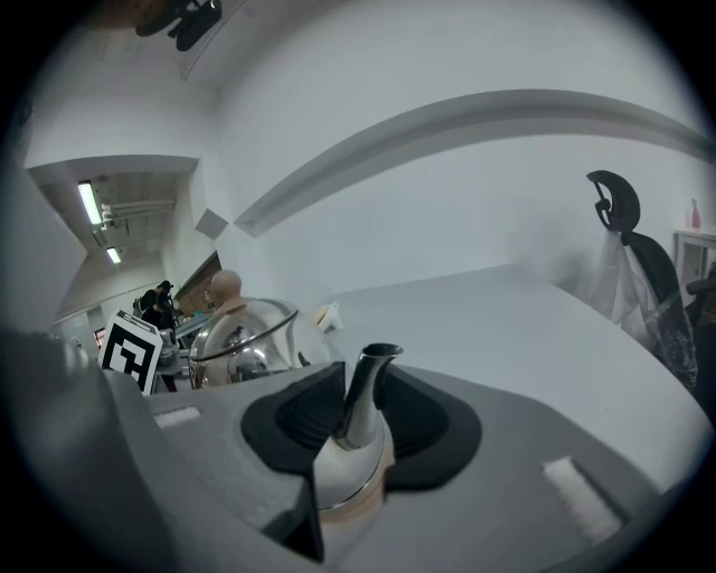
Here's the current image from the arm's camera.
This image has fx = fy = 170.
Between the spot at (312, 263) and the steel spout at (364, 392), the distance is 39.9 inches.
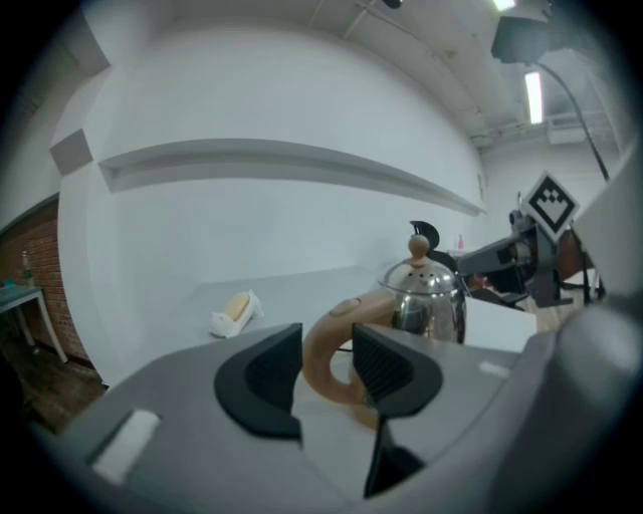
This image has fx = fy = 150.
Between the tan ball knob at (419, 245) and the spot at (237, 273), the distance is 33.3 inches.
